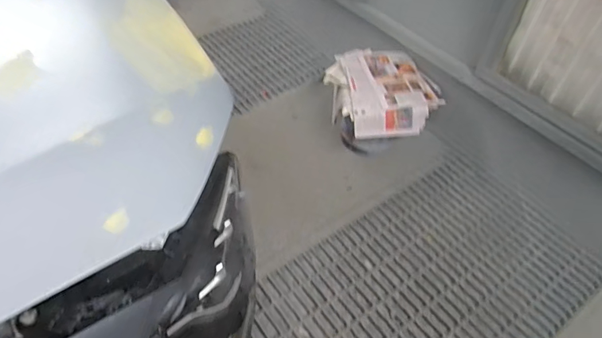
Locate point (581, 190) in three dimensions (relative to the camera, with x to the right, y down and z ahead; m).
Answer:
(0.970, 0.074, 1.467)

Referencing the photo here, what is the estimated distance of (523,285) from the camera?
1443 mm

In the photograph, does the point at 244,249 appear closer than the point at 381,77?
Yes

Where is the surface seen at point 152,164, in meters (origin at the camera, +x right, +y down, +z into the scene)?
(-0.222, -0.007, 0.637)

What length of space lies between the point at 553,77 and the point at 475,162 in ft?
1.568

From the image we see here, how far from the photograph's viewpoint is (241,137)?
74.96 inches

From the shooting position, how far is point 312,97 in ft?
6.662

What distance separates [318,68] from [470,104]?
0.807 meters

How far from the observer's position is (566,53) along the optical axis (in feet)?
4.076

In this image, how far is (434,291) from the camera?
1462 mm

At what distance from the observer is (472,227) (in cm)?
159.2

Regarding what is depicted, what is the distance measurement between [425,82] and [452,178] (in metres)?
0.409

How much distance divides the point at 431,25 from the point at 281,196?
0.877 metres

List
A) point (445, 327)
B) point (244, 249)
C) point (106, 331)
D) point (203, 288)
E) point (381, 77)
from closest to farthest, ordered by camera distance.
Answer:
point (106, 331) < point (203, 288) < point (244, 249) < point (445, 327) < point (381, 77)

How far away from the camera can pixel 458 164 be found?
5.723ft

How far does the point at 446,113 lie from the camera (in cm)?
171.6

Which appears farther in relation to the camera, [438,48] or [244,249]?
[438,48]

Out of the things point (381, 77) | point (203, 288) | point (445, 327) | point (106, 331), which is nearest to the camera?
point (106, 331)

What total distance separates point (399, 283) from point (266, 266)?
47.2 centimetres

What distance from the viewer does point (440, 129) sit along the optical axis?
1749mm

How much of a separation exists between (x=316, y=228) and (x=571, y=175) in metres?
0.923

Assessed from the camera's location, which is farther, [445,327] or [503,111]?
[503,111]

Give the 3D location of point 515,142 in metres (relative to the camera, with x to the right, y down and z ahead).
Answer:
(0.809, -0.098, 1.600)
